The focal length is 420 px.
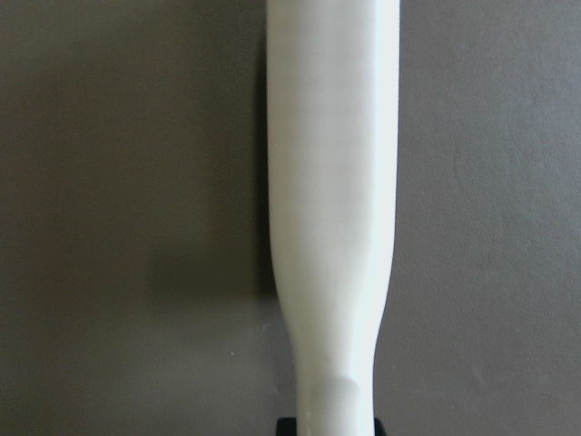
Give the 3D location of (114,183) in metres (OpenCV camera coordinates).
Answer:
(-0.077, -0.015, 0.183)

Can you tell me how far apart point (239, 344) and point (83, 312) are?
0.071 metres

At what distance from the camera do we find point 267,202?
0.183m

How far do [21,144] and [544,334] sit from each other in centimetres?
24.5

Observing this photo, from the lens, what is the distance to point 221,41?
0.584ft

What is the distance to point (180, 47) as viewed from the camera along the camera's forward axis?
178 millimetres

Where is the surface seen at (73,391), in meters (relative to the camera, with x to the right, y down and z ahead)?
(-0.099, 0.079, 0.189)

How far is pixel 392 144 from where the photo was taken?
132 millimetres

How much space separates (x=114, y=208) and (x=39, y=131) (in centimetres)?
4.6

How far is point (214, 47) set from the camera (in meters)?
0.178

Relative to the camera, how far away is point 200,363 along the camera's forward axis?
18.8 centimetres

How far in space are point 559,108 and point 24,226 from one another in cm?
23.8

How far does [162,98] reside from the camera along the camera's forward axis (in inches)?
7.08

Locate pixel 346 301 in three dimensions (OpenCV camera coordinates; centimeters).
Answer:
(1.6, 2.4, 12.1)

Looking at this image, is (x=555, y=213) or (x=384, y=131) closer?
(x=384, y=131)

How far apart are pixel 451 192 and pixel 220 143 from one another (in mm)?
102

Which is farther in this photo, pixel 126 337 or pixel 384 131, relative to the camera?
pixel 126 337

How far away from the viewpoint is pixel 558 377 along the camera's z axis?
0.188 m

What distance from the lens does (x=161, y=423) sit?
0.623ft

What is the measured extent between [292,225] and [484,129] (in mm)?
106

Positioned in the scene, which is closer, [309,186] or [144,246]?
[309,186]
